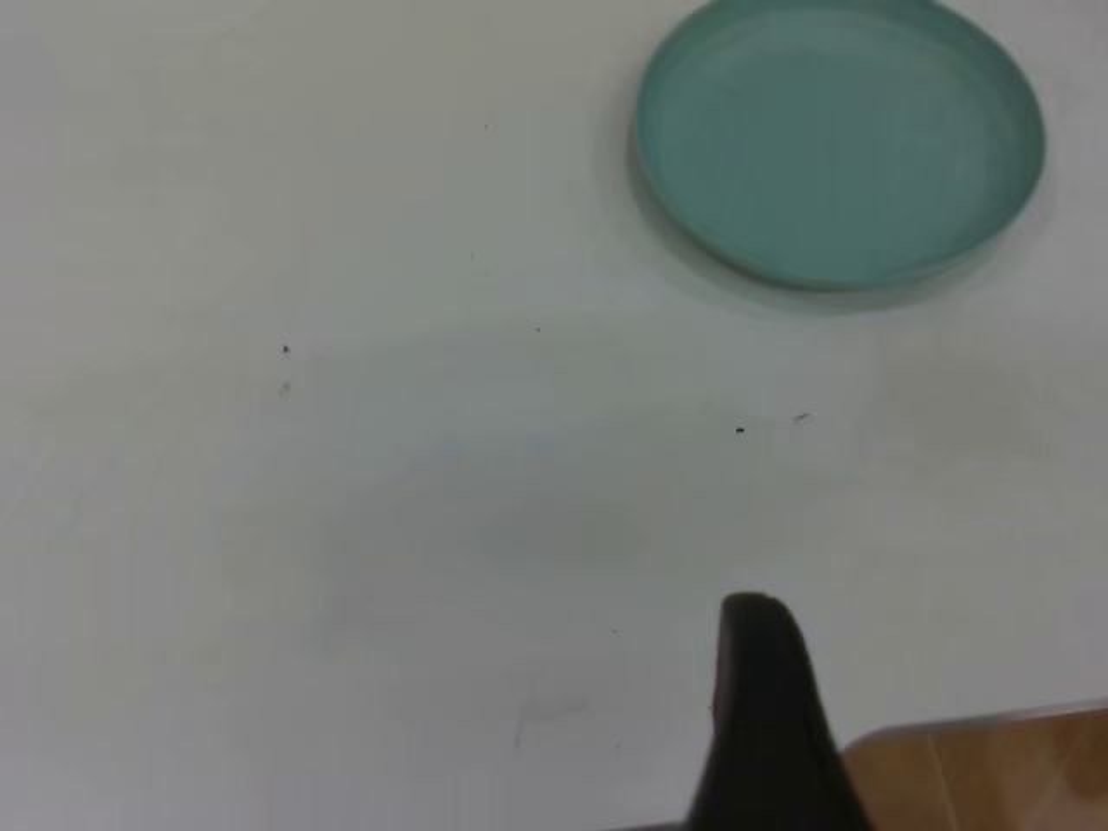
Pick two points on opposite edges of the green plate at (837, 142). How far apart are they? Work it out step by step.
True span ≈ 19.6 cm
Edge pixels: (637, 144), (1044, 144)
Apparent span = 1044 − 637 = 407 px
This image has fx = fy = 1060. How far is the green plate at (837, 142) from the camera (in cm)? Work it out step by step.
Distance from the camera = focal length × true span ÷ apparent span = 1060 × 19.6 ÷ 407 = 51.0 cm
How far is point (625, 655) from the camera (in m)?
0.424
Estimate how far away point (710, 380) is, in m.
0.481
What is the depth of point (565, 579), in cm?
43.9
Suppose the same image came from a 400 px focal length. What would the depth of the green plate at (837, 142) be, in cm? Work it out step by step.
Distance from the camera = focal length × true span ÷ apparent span = 400 × 19.6 ÷ 407 = 19.3 cm
